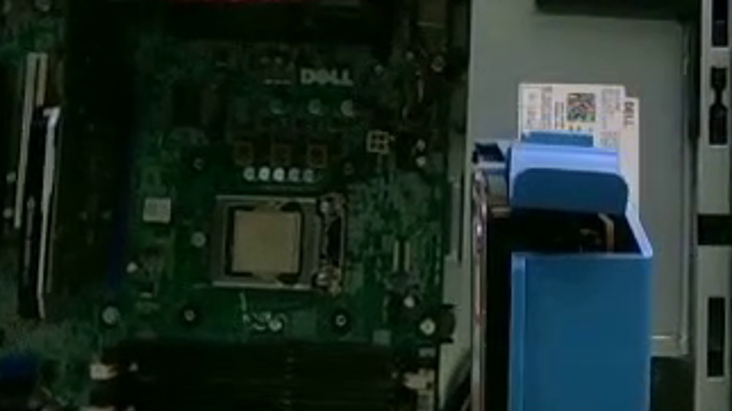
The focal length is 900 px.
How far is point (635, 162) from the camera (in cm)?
31.6
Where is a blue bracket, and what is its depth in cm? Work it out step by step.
Position in the image: (583, 303)
Edges: (512, 284), (651, 284)
Span in pixels = 651 - 512 = 139 px
True span ≈ 1.9 cm
Distance from the camera = focal length × true span / span in pixels = 900 × 1.9 / 139 = 12.3 cm
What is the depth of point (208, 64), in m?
0.454
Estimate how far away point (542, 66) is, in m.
0.318
